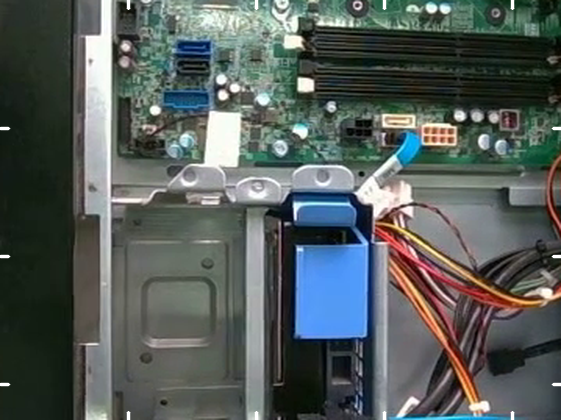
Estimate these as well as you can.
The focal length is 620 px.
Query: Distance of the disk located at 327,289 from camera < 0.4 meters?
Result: yes
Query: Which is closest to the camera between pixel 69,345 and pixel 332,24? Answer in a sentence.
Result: Weighing pixel 69,345 against pixel 332,24 for camera distance, the nearer is pixel 69,345.
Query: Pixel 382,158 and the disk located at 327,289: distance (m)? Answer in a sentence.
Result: The segment joining pixel 382,158 and the disk located at 327,289 has a length of 0.160 meters.
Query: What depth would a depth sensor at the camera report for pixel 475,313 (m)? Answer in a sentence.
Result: From where the picture was taken, pixel 475,313 is about 0.286 meters away.
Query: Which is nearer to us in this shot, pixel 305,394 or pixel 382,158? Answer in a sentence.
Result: In the depth comparison of pixel 305,394 and pixel 382,158, the closer one is pixel 305,394.
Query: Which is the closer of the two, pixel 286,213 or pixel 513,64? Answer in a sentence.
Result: Of pixel 286,213 and pixel 513,64, the one in front from the camera's view is pixel 286,213.
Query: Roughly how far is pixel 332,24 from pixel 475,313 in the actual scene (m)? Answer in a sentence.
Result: Between pixel 332,24 and pixel 475,313, the distance is 0.161 meters.
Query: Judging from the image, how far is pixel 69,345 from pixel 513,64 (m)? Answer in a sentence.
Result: Pixel 513,64 lies at a distance from pixel 69,345 of about 0.268 meters.
